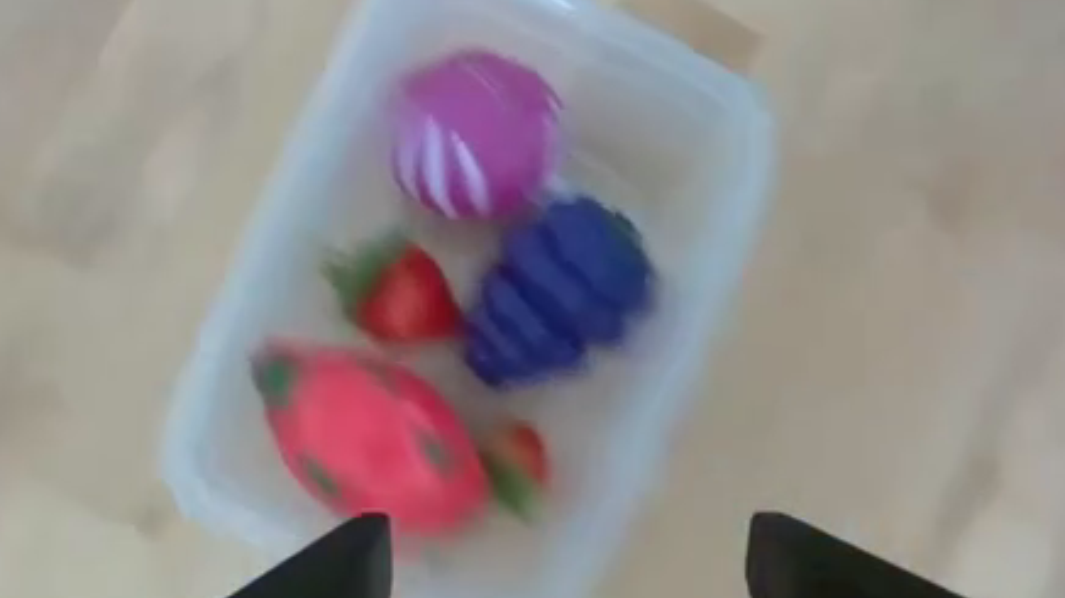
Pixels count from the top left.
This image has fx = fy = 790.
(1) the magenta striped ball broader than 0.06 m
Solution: no
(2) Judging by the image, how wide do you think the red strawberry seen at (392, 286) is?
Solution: around 0.030 m
